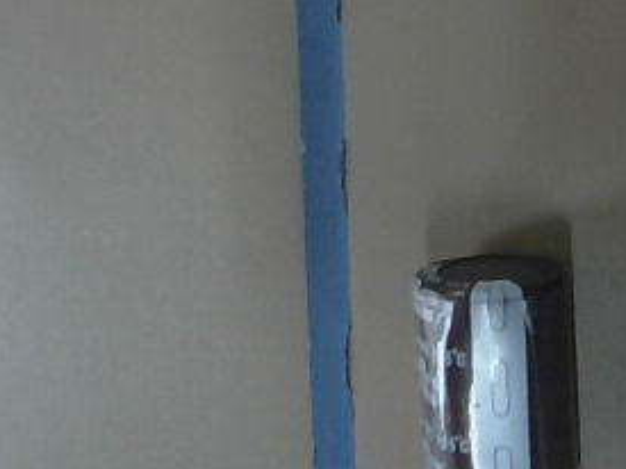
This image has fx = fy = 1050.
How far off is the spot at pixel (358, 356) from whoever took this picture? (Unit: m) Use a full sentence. Measured from the camera, the spot at pixel (358, 356) is 0.232 m away.
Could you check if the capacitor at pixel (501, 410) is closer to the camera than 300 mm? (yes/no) Yes
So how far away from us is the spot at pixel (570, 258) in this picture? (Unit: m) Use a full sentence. The camera is separated from the spot at pixel (570, 258) by 0.212 m.
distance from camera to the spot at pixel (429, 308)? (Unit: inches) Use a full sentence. The distance between the lens and the spot at pixel (429, 308) is 7.8 in.
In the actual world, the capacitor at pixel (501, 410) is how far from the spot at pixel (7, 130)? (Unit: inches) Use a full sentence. The 3D distance between the capacitor at pixel (501, 410) and the spot at pixel (7, 130) comes to 5.2 in.
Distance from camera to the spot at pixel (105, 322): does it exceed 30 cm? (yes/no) No
